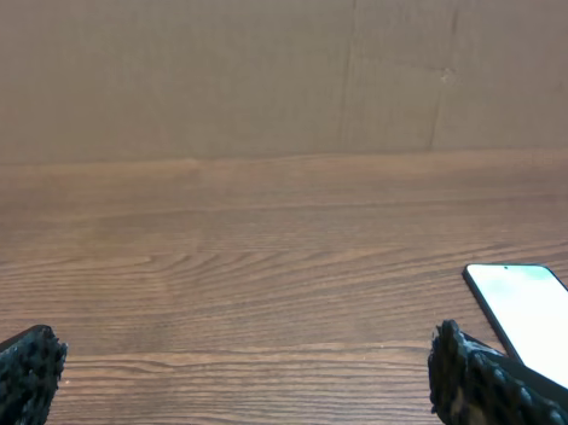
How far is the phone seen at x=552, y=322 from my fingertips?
Distance is 31.9 cm.
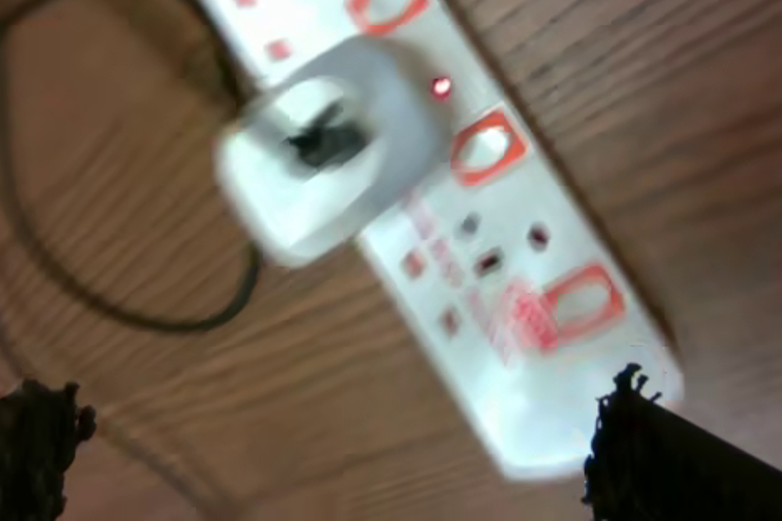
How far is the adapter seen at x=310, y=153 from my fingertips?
Distance is 7.8 cm.
